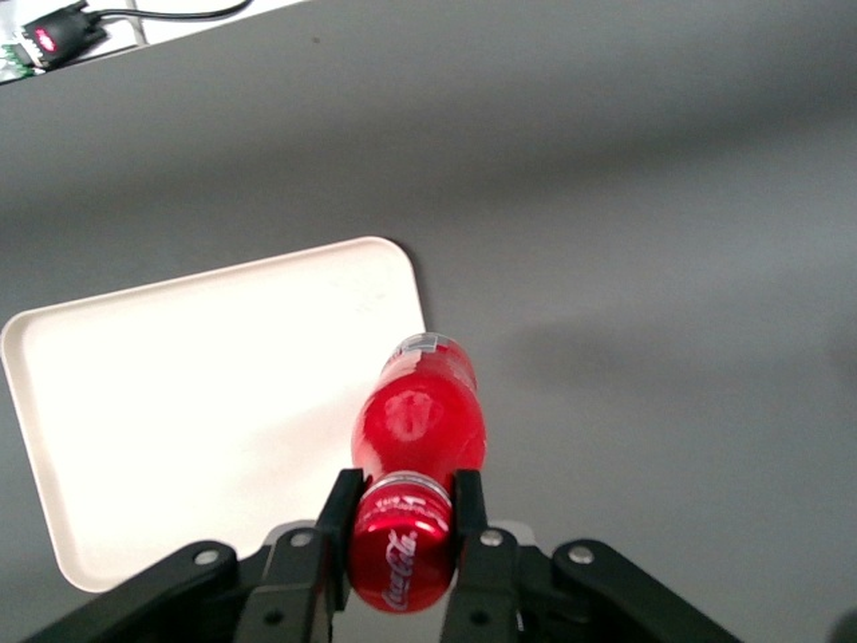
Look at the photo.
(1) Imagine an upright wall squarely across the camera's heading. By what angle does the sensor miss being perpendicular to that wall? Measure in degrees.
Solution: Around 6 degrees
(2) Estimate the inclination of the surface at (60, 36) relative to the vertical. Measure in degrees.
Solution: Around 74 degrees
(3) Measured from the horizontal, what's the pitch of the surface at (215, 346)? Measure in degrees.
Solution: Around 1 degree
